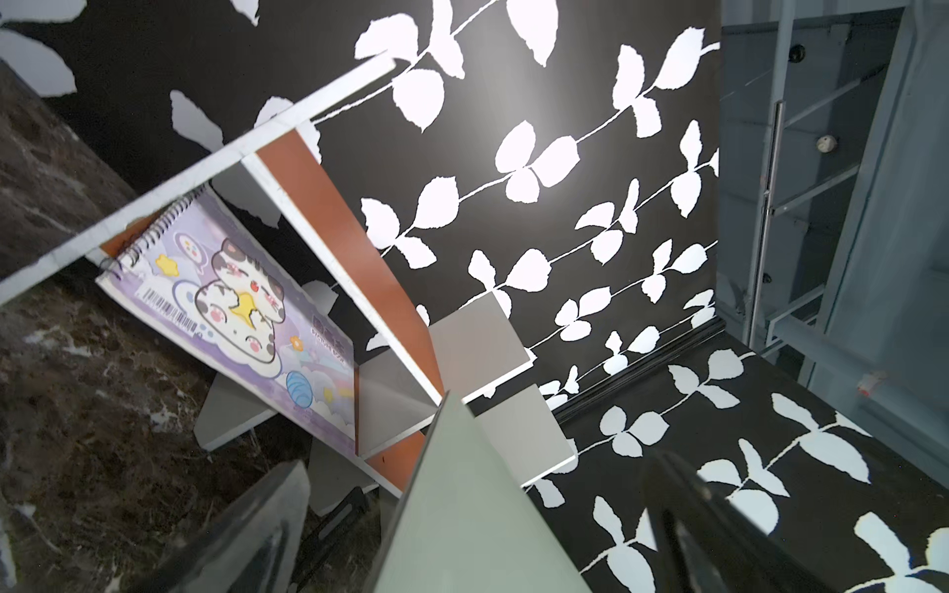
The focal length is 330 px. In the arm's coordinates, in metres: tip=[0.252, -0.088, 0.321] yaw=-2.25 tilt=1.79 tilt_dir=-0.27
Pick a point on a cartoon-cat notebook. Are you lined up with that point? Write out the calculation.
Cartoon-cat notebook: pixel (195, 278)
Going straight down, the gripper lands at: (407, 512)
Offset right in the picture ≈ -0.166 m
Offset up in the picture ≈ 0.195 m
Picture right, in the arm's axes = (cos(yaw), sin(yaw)) = (cos(-2.25), sin(-2.25)) = (-0.628, -0.778)
Picture up, in the arm's axes = (-sin(yaw), cos(yaw)) = (0.778, -0.628)
Move = offset right * picture right + offset up * picture up = -0.166 * (-0.628, -0.778) + 0.195 * (0.778, -0.628) = (0.256, 0.007) m
Target = tip + move = (0.252, -0.088) + (0.256, 0.007) = (0.508, -0.081) m
Length of the move = sqrt(0.256^2 + 0.007^2) = 0.256 m
Lined up (within 0.02 m)? 0.256 >= 0.02, so no
